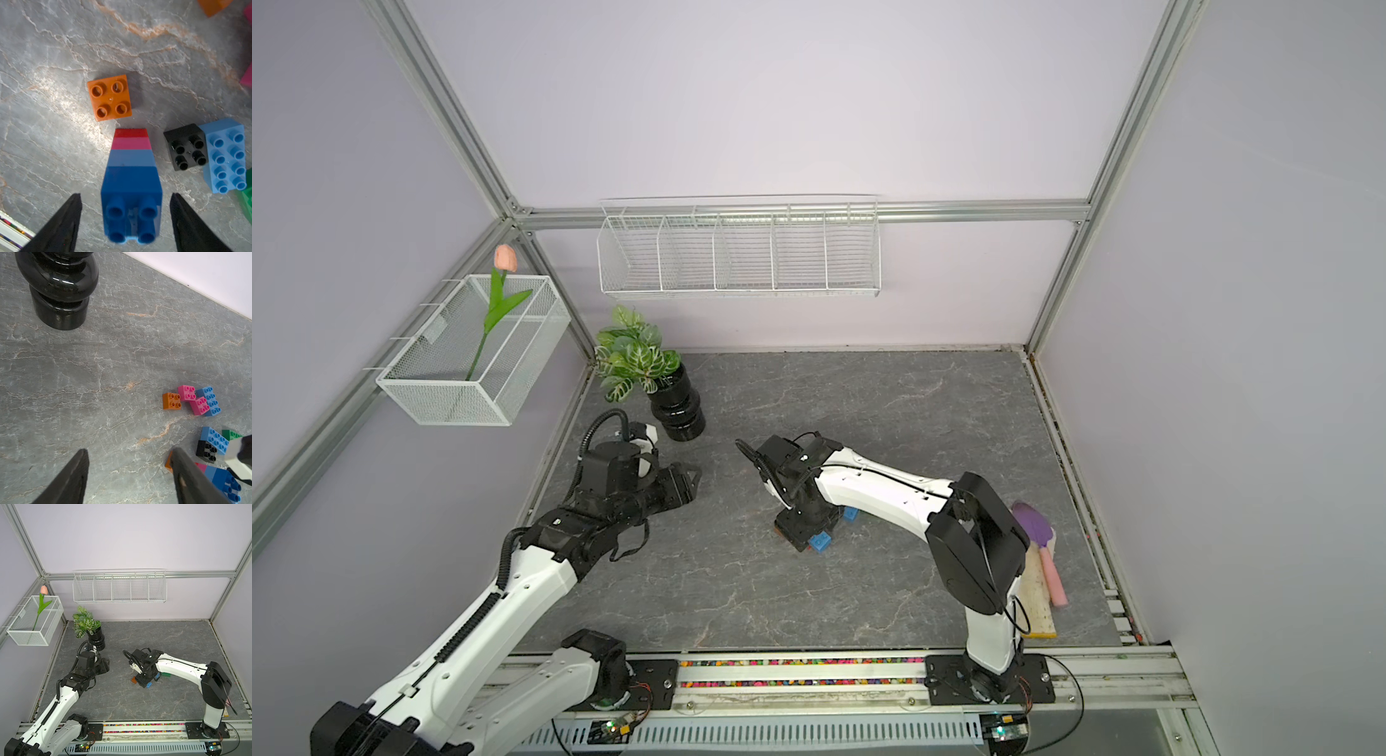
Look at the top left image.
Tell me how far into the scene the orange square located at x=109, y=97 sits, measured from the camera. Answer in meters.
Roughly 0.113 m
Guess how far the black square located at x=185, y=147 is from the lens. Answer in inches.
Roughly 5.0 in
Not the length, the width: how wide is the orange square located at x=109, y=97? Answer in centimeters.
Roughly 3.1 cm
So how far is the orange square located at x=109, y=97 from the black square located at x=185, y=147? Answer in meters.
Roughly 0.079 m
